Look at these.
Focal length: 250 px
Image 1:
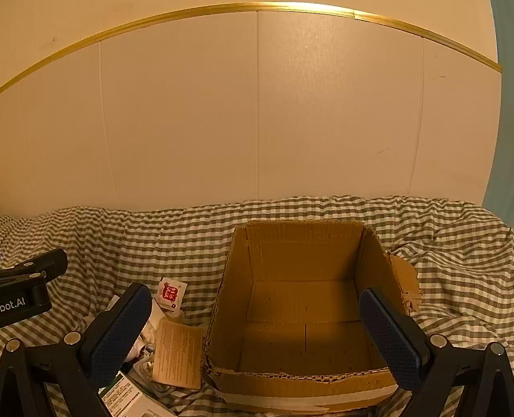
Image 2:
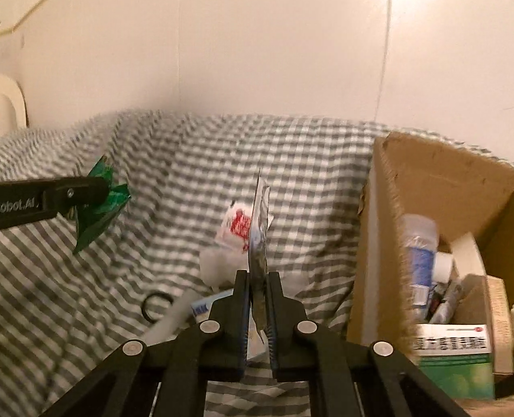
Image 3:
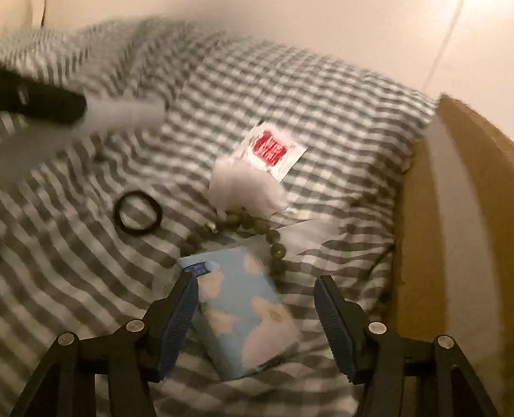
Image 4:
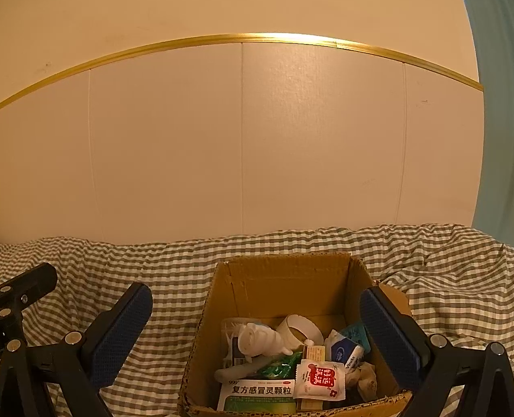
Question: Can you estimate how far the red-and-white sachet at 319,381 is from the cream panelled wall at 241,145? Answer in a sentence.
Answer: The red-and-white sachet at 319,381 lies at a distance from the cream panelled wall at 241,145 of about 0.454 m.

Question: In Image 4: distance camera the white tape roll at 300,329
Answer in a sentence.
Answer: Looking through the camera, the white tape roll at 300,329 is about 0.361 m away.

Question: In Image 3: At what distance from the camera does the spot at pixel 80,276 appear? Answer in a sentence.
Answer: The camera is separated from the spot at pixel 80,276 by 0.125 m.

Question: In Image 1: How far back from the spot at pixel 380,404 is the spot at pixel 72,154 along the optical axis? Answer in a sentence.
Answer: The distance from the camera to the spot at pixel 72,154 minus the distance to the spot at pixel 380,404 comes out to 0.322 m.

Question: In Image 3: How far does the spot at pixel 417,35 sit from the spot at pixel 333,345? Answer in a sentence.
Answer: As the crow flies, the spot at pixel 333,345 to the spot at pixel 417,35 is 0.432 m.

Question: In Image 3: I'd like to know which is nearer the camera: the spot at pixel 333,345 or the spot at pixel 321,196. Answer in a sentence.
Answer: Between the spot at pixel 333,345 and the spot at pixel 321,196, the one that comes first in depth is the spot at pixel 333,345.

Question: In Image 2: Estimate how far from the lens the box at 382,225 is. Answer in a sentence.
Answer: The range from the camera to the box at 382,225 is 0.158 m.

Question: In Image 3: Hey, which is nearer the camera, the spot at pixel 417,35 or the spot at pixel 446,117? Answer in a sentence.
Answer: Of the spot at pixel 446,117 and the spot at pixel 417,35, the one nearer the lens is the spot at pixel 446,117.

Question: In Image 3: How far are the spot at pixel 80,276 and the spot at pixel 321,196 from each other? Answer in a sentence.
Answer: The spot at pixel 80,276 and the spot at pixel 321,196 sit about 0.212 m from each other.

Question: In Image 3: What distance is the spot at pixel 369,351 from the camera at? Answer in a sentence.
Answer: The spot at pixel 369,351 is at a depth of 0.065 m.

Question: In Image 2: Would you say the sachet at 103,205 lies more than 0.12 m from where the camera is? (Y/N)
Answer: Y.

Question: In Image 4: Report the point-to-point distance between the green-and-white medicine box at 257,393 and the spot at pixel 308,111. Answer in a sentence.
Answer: distance from the green-and-white medicine box at 257,393 to the spot at pixel 308,111 is roughly 0.509 m

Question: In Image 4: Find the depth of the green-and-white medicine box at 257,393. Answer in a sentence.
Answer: The depth at the green-and-white medicine box at 257,393 is 0.228 m.

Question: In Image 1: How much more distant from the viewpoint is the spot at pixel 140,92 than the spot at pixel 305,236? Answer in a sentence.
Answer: The depth of the spot at pixel 140,92 exceeds that of the spot at pixel 305,236 by 0.065 m.

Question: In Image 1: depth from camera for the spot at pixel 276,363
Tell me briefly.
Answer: The spot at pixel 276,363 sits 0.335 m from the camera.

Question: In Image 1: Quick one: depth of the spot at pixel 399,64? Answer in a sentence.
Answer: The distance from the camera to the spot at pixel 399,64 is 0.422 m.

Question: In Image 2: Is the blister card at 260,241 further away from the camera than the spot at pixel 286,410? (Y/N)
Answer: N.

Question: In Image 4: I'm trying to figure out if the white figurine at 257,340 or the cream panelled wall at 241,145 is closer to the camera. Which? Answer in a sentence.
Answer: For the white figurine at 257,340 versus the cream panelled wall at 241,145, closer to the camera is the white figurine.

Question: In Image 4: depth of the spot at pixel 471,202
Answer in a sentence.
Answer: The spot at pixel 471,202 is at a depth of 0.549 m.

